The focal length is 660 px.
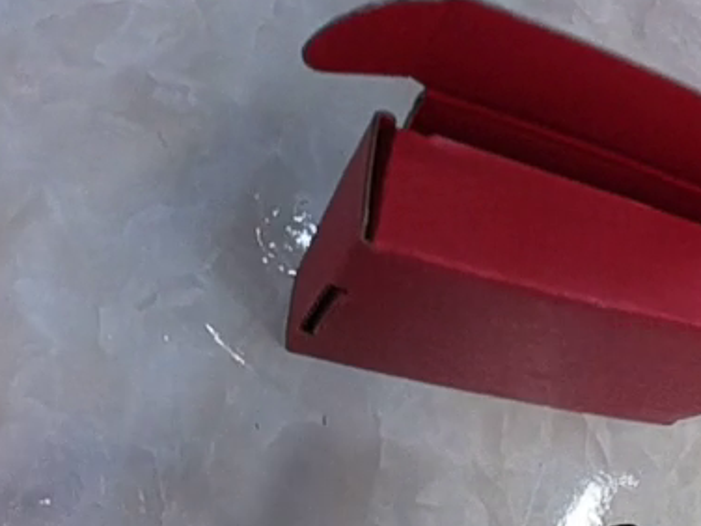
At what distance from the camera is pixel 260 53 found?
0.705 feet

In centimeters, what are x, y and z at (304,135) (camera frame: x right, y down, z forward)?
(-1.5, -4.0, 20.6)

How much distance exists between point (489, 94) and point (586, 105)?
0.02 m

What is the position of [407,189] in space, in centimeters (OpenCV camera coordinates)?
(0.9, -1.2, 10.9)

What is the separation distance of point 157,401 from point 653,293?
11.9 cm

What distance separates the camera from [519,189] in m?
0.11

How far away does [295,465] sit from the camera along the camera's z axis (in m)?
0.16

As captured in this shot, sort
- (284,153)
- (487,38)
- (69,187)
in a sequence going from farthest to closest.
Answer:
(284,153) → (69,187) → (487,38)

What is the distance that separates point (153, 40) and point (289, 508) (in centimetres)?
15.2

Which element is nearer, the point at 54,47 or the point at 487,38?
the point at 487,38

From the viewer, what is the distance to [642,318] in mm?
114

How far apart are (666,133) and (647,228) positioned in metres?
0.02

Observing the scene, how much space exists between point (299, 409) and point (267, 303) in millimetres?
30

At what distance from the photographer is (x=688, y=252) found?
0.12m

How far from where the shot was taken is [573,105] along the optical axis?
0.363 ft

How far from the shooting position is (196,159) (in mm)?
192

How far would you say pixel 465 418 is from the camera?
0.590 ft

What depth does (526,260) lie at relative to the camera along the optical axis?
0.11m

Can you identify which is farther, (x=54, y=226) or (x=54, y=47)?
(x=54, y=47)

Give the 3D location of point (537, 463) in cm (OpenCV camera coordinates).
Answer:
(5.3, 5.8, 17.9)

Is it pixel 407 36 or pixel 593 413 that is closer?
pixel 407 36

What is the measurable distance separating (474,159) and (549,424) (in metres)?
0.10

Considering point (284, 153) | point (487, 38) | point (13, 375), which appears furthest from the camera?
point (284, 153)
